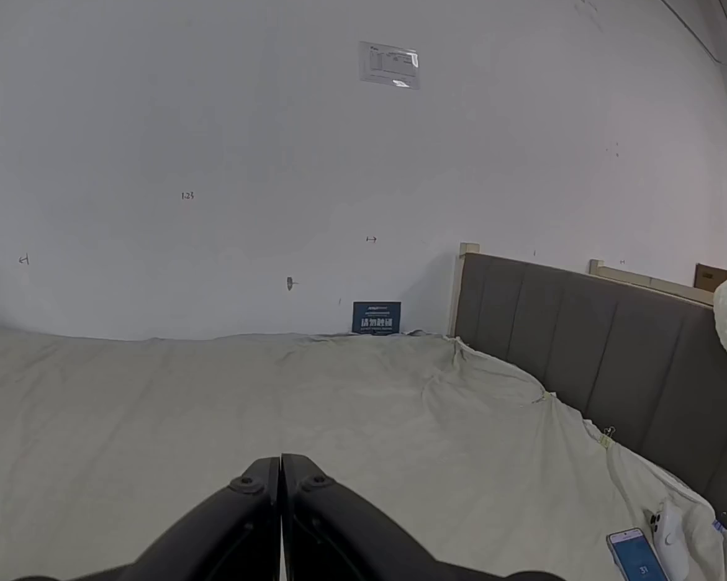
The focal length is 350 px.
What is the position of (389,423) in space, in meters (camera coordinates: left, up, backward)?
(-0.056, -0.249, -0.643)

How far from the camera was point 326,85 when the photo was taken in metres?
1.069

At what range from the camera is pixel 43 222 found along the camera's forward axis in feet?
2.787

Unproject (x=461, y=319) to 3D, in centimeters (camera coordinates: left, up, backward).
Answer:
(-33.4, -9.4, -117.8)

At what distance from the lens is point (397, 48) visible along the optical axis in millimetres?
1111

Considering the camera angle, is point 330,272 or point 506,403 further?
point 330,272

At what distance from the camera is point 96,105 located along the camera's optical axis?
0.842m

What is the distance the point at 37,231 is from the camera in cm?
84.6

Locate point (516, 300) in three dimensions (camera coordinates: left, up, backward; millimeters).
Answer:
(-417, -24, -916)

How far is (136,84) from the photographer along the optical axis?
87.6cm

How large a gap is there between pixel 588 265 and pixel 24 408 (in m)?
2.124

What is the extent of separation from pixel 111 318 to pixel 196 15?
111.5 cm

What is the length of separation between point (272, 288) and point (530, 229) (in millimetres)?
1069

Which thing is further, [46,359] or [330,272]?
[330,272]

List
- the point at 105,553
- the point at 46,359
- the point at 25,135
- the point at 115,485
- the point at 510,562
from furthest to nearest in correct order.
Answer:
1. the point at 25,135
2. the point at 46,359
3. the point at 115,485
4. the point at 510,562
5. the point at 105,553

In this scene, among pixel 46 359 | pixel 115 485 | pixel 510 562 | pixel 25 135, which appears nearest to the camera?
pixel 510 562

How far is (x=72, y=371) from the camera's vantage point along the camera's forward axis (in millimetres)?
649

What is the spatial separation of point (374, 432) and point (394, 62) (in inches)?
46.93

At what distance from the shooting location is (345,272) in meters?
1.198

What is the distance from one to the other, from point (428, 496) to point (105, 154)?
127.2 cm

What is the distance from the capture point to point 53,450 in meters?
0.370

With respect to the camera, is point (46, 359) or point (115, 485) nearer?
point (115, 485)

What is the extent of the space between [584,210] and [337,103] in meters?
1.218
